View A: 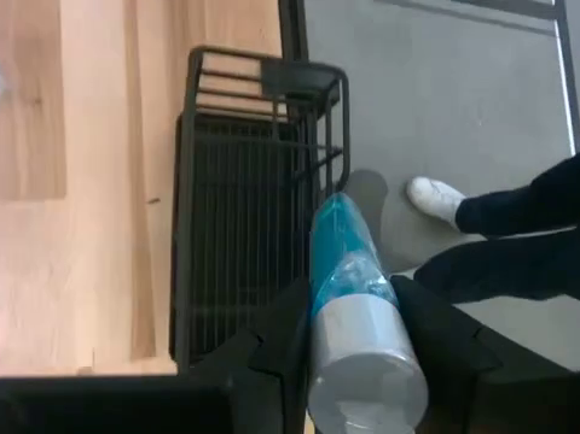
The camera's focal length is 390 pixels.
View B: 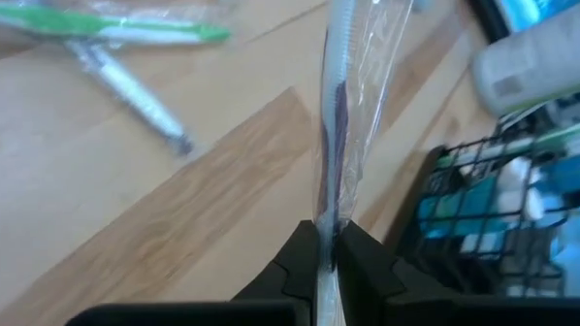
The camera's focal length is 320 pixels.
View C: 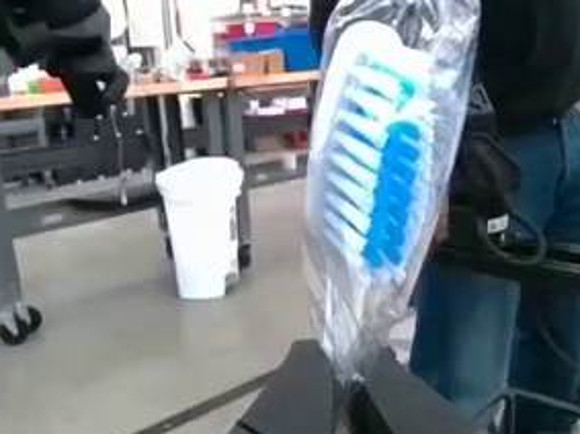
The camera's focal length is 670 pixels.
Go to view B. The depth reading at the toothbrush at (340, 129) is 8cm.
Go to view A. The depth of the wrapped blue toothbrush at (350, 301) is 8cm.
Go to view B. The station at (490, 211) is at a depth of 23cm.
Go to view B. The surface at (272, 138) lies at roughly 22cm from the camera.
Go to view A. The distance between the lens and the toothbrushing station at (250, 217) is 26cm.
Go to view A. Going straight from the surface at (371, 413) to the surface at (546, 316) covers 160cm.
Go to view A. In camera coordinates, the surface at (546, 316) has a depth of 135cm.
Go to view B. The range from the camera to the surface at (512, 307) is 3cm.
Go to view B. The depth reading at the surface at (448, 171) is 30cm.
